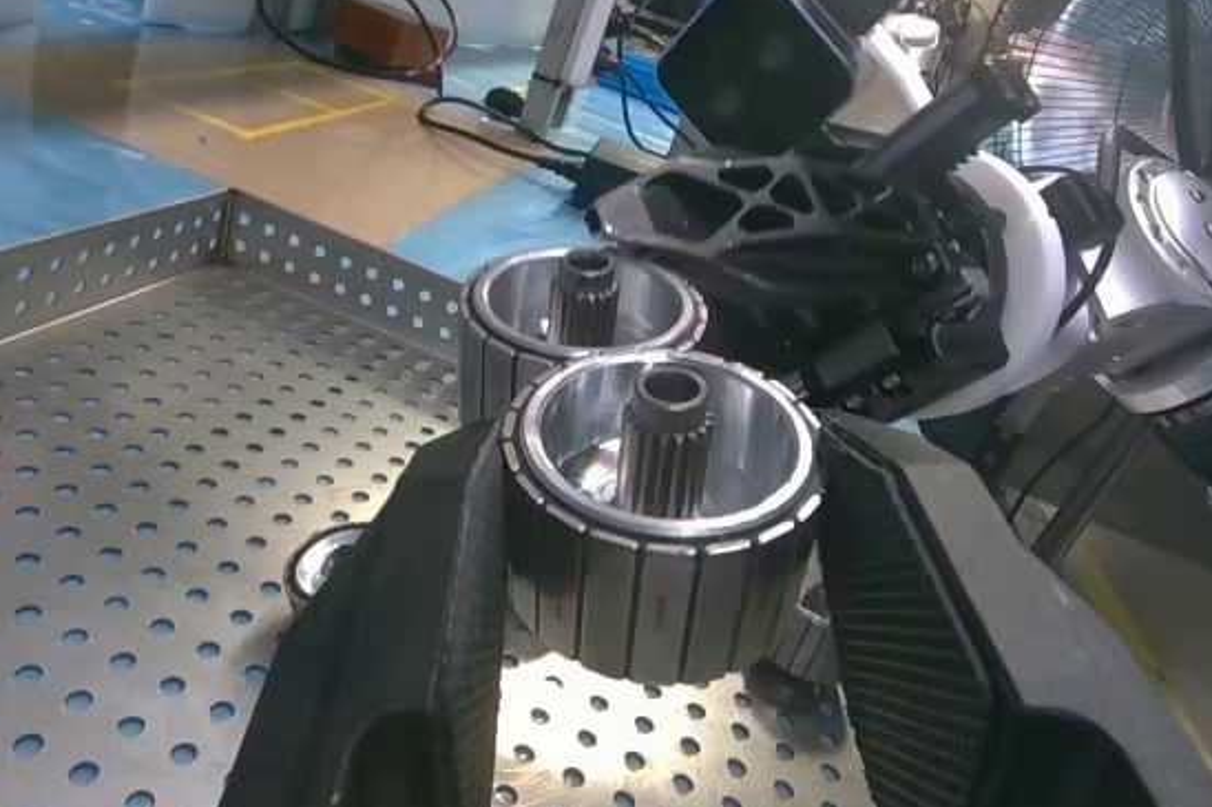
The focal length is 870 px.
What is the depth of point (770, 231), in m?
0.166
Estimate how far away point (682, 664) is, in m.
0.094
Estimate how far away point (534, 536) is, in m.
0.092
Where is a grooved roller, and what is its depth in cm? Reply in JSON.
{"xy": [664, 582], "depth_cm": 8.6}
